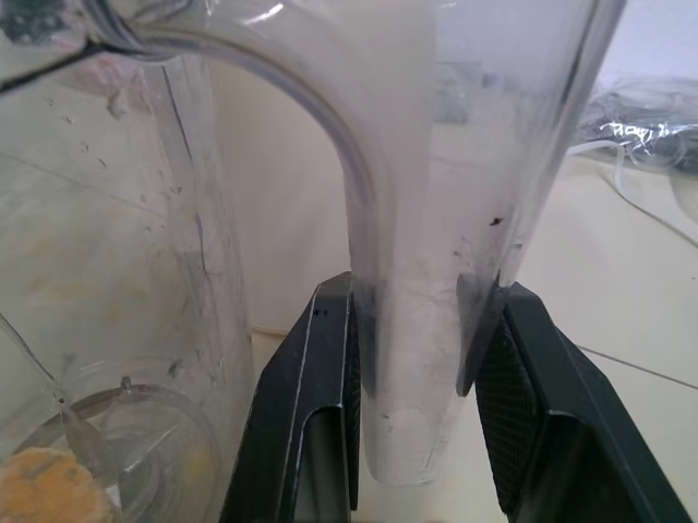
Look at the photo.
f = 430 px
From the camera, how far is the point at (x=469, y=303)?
~0.068 m
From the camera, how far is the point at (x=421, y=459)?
~0.103 m
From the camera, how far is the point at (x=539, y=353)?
~0.064 m
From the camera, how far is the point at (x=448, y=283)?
~0.066 m
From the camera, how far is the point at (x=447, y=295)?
~0.067 m
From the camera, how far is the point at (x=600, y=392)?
~0.062 m
